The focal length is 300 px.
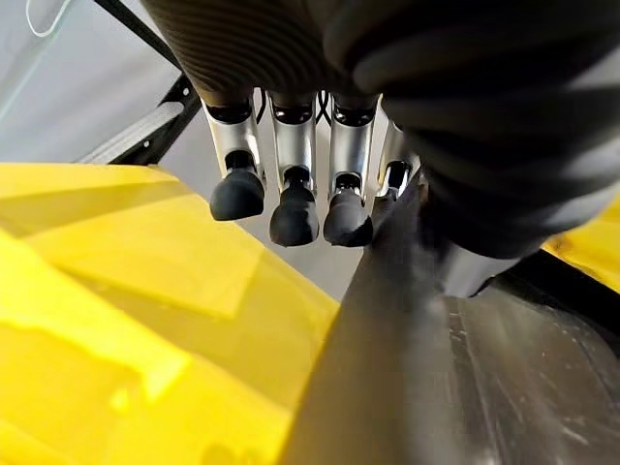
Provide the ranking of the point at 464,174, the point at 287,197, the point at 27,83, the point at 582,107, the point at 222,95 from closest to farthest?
1. the point at 582,107
2. the point at 464,174
3. the point at 222,95
4. the point at 287,197
5. the point at 27,83

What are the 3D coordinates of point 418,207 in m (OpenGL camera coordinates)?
(0.036, 0.015, -0.107)

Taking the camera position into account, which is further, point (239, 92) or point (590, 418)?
point (590, 418)

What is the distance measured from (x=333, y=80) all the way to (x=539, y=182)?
5.8 centimetres

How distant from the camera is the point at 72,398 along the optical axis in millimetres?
113

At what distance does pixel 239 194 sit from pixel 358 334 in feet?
0.28

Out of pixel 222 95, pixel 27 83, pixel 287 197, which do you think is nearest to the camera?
pixel 222 95

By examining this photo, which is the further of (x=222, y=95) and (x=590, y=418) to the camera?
(x=590, y=418)

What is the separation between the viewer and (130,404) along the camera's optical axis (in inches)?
4.68

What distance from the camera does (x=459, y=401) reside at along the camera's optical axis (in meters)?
0.06

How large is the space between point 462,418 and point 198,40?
0.347ft

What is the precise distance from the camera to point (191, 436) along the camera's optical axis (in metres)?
0.12

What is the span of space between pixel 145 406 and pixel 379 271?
108mm

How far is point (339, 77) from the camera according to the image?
0.08 m

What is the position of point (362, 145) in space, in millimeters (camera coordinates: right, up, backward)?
(22, 51, -146)

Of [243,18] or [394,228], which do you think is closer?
[243,18]

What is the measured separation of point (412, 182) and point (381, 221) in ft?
0.07

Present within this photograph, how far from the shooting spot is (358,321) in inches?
3.21

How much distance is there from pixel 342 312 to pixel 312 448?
0.149 ft

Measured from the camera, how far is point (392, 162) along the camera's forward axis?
0.544 ft

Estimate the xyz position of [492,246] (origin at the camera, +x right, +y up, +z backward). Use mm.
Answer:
(50, 1, -86)

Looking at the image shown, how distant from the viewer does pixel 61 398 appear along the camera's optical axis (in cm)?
11.2

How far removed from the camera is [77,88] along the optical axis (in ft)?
2.22
